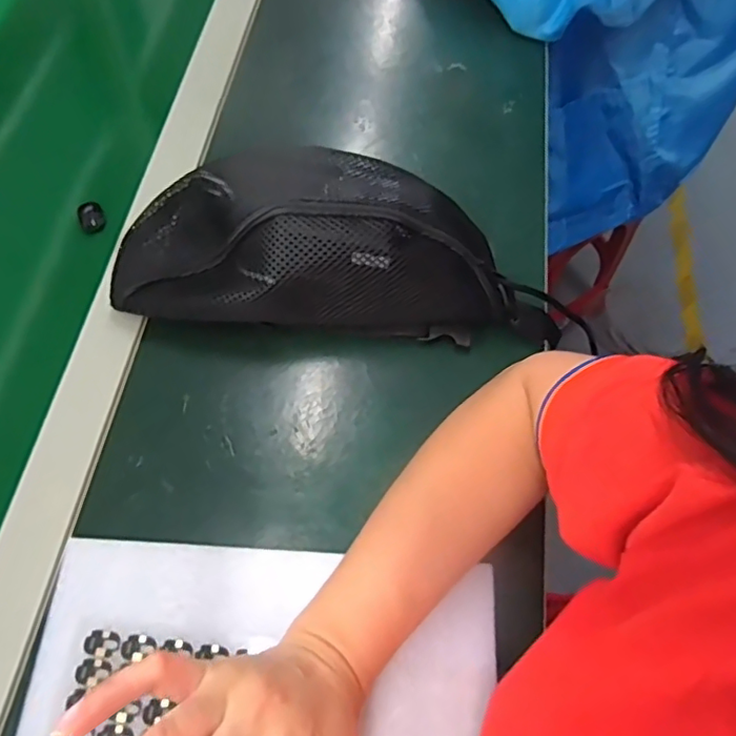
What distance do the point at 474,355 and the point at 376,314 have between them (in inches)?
3.19

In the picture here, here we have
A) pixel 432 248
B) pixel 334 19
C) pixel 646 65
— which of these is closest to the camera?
pixel 432 248

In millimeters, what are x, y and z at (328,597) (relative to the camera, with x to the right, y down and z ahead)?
(-22, 126, 328)

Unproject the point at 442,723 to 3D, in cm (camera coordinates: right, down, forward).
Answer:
(4.1, 19.8, 33.3)

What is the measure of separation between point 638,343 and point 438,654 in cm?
107.7

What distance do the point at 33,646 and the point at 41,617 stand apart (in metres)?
0.015

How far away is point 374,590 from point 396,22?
0.614 metres

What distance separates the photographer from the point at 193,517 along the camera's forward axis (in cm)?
37.4

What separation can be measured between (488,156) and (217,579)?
434 mm

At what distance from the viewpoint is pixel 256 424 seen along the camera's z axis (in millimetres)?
415

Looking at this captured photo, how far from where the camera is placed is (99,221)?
0.488m

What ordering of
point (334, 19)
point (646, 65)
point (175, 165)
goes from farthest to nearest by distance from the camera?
point (646, 65), point (334, 19), point (175, 165)

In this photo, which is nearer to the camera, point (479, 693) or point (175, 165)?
point (479, 693)

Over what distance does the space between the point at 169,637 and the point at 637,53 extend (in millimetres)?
809

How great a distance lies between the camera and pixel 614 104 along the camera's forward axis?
77.0 cm

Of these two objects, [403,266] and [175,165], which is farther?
[175,165]

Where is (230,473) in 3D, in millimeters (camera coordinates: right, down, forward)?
(-91, 70, 395)

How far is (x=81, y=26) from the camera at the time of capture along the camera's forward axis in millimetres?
998

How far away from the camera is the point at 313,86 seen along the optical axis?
712mm

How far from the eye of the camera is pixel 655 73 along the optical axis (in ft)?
2.461

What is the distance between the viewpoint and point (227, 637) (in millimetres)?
345

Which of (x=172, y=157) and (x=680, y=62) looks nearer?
(x=172, y=157)

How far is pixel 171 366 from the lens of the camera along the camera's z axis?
427 mm
